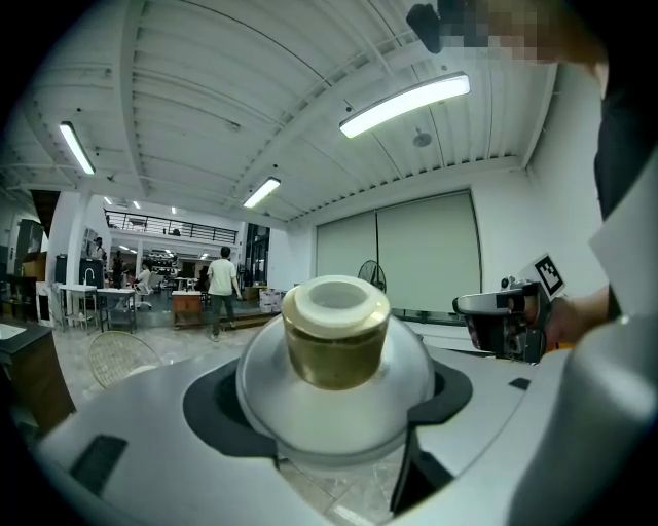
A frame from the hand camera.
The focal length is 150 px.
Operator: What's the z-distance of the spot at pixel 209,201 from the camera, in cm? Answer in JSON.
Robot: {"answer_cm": 310}
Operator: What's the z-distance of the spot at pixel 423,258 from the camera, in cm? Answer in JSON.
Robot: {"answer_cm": 249}
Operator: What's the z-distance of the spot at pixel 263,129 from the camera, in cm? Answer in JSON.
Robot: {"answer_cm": 147}
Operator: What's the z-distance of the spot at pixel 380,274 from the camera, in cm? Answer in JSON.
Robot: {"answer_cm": 210}
